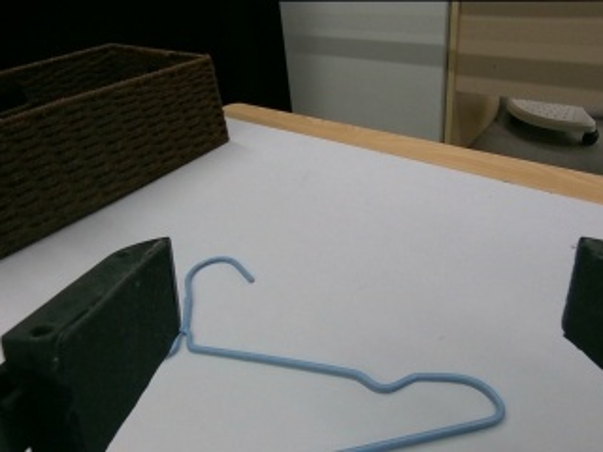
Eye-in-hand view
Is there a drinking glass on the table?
No, there is no drinking glass on the table.
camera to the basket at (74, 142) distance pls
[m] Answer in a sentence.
I'd say 0.447 metres.
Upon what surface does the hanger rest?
The hanger rests on a white tabletop.
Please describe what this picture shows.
The picture shows a blue hanger lying on a white tabletop with a wooden edge, a dark brown woven basket at the left, and two dark gripper fingers in the foreground.
